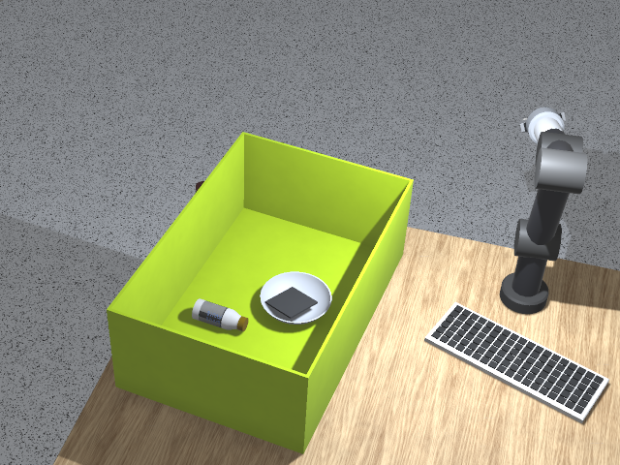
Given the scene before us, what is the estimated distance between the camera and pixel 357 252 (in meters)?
2.42

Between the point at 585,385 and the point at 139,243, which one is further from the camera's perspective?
the point at 139,243

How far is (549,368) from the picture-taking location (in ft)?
7.12

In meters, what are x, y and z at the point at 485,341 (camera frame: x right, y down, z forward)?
(0.366, 0.227, 2.223)

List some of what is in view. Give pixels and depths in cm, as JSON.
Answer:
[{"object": "bowl", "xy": [305, 287], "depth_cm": 231.7}, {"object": "keyboard", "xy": [518, 361], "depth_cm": 218.2}]

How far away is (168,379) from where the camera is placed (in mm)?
2025

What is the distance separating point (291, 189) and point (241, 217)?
14.9cm

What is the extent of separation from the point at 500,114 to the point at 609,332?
7.004ft

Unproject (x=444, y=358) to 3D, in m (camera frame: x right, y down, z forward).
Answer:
(0.276, 0.260, 2.201)

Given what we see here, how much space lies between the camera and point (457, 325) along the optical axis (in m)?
2.25

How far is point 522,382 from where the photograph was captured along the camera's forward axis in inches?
84.32

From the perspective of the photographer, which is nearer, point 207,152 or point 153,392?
point 153,392

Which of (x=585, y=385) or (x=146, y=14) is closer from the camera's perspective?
(x=585, y=385)

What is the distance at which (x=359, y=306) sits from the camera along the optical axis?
2.12 metres

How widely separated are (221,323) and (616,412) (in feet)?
2.67

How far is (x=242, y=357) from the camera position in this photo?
189.7cm

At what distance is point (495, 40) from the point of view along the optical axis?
471.3 centimetres

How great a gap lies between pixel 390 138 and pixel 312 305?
199.0cm
